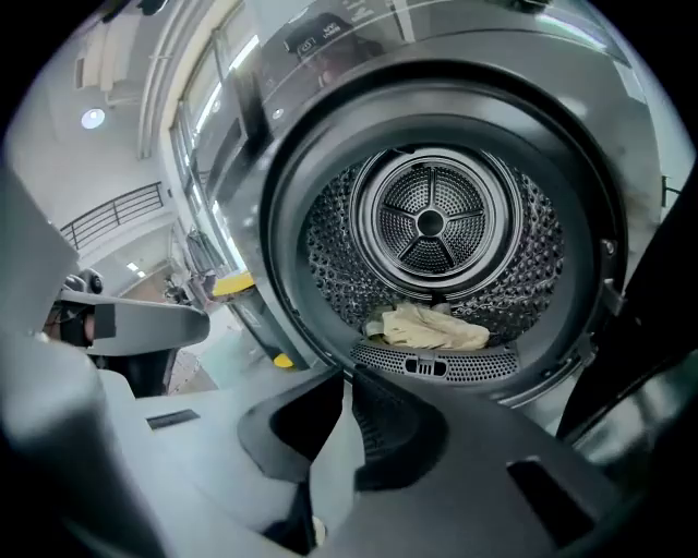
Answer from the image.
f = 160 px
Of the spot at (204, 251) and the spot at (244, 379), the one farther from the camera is the spot at (204, 251).
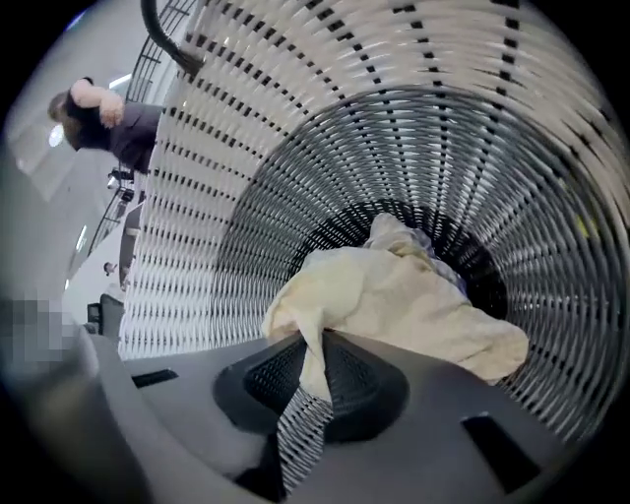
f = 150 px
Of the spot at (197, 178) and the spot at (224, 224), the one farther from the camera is the spot at (224, 224).
